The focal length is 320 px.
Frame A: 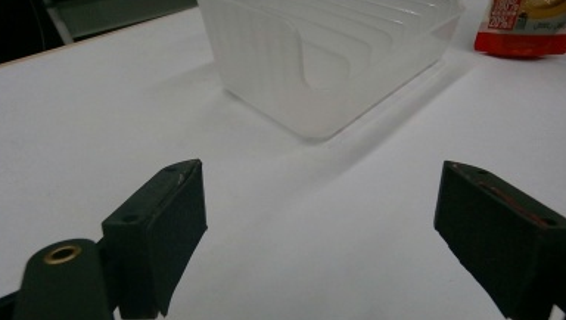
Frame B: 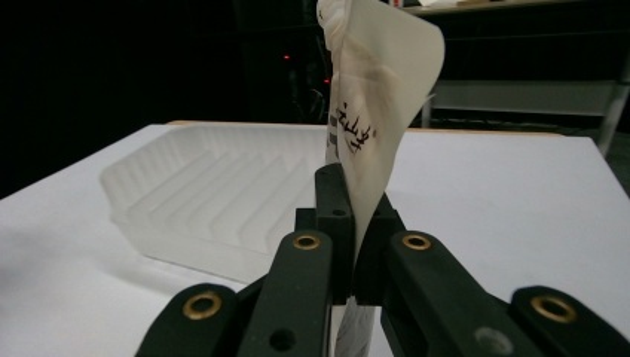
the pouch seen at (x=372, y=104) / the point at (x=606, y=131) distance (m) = 1.839
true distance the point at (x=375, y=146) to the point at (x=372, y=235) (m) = 0.023
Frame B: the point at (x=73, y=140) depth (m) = 1.097
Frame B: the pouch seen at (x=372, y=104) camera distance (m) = 0.078
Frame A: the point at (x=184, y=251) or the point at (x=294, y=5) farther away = point at (x=294, y=5)
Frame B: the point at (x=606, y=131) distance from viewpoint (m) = 1.401
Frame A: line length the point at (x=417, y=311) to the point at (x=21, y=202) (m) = 0.252
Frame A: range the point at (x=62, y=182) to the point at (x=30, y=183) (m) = 0.022
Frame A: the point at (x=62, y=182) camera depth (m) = 0.227
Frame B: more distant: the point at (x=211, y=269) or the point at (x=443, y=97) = point at (x=443, y=97)
